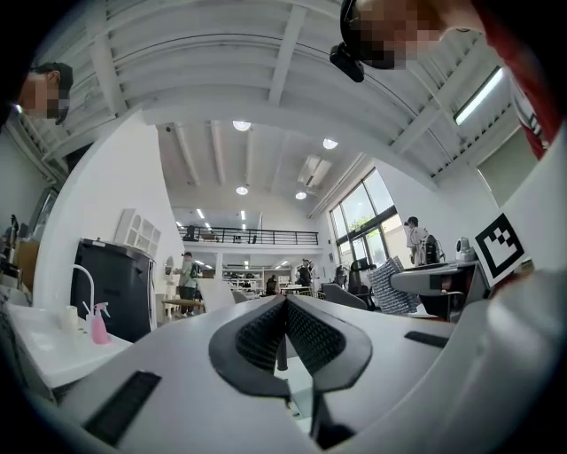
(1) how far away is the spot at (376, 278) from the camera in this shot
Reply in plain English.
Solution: Roughly 0.6 feet from the viewpoint.
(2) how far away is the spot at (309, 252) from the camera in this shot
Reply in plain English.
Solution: Roughly 19.7 feet from the viewpoint.
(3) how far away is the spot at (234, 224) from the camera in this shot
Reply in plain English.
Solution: Roughly 18.6 feet from the viewpoint.
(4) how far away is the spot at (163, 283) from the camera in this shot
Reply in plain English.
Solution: Roughly 7.4 feet from the viewpoint.
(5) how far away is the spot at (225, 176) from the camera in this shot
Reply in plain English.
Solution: Roughly 16.6 feet from the viewpoint.
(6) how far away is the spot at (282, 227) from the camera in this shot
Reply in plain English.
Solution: Roughly 19.8 feet from the viewpoint.
